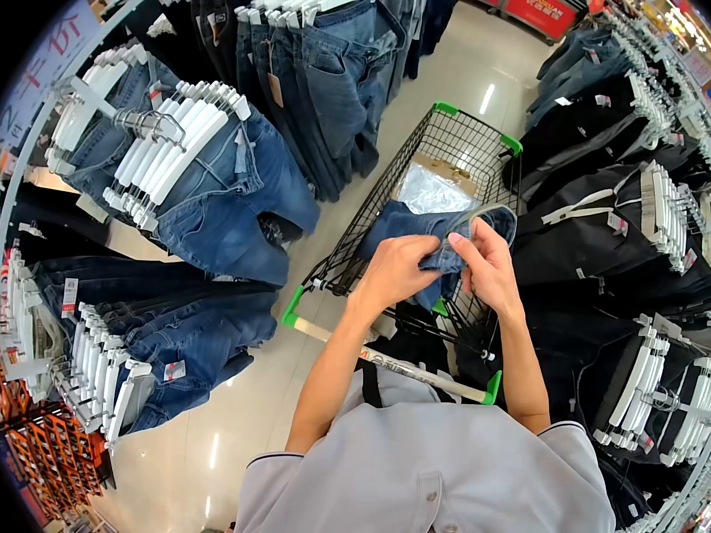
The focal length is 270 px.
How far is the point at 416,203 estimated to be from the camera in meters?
1.064

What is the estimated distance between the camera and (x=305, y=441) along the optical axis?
335 millimetres

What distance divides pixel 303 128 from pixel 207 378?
2.959ft

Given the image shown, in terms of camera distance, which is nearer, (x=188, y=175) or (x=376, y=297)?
(x=376, y=297)

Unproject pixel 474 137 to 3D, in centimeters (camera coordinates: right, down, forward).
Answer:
(44.3, -50.6, 88.9)

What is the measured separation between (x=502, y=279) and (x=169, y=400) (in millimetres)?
831

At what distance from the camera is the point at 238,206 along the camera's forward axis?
689 mm

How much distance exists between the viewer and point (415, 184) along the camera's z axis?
3.457 feet

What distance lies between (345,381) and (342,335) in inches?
2.97

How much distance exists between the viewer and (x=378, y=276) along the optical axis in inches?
14.24

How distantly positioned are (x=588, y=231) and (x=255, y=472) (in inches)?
39.88

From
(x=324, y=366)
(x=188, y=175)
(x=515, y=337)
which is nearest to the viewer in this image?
(x=515, y=337)

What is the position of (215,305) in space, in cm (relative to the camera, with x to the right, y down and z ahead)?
(-41.9, 10.8, 72.9)

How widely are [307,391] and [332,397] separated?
0.125ft

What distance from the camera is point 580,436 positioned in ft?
0.691

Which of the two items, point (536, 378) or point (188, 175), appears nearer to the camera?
point (536, 378)

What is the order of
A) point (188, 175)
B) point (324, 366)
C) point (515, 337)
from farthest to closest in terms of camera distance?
point (188, 175) > point (324, 366) > point (515, 337)

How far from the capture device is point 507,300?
0.297 m

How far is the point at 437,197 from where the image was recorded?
3.423ft

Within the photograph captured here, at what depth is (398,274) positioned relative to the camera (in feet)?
1.144

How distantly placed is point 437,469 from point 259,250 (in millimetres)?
877

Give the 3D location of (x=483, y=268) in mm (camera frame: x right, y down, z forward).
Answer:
(151, 1, 297)
